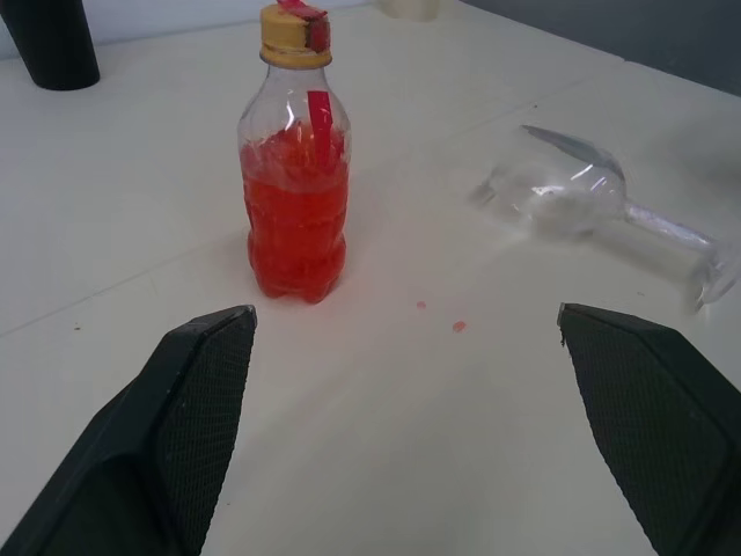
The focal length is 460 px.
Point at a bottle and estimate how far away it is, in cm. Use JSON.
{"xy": [294, 124], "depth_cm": 20.9}
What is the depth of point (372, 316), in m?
0.276
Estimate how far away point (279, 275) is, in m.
0.254
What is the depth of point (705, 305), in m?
0.305
